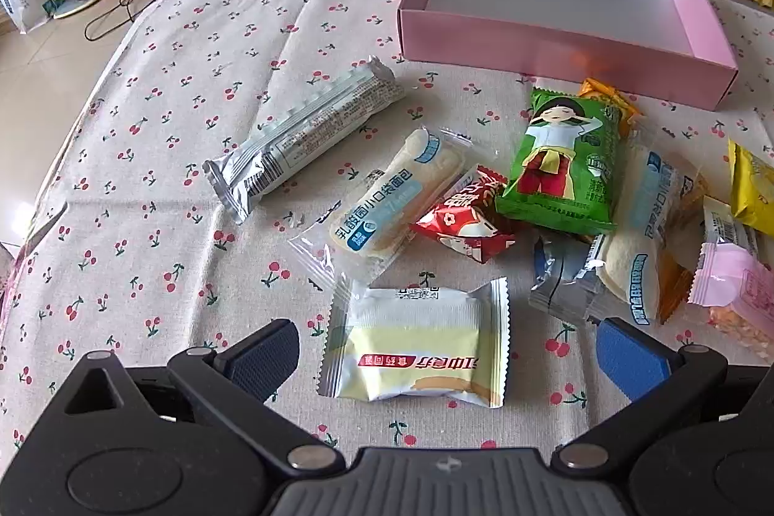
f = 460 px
camera-nearest of the white bread roll and the empty pink box - The white bread roll.
the pale yellow cake packet located at (416, 342) depth (from camera) - 0.209 m.
depth to the small red packet located at (467, 218) - 0.217 m.
camera proximity the silver bar vs the green packet located at (566, 166) - The green packet.
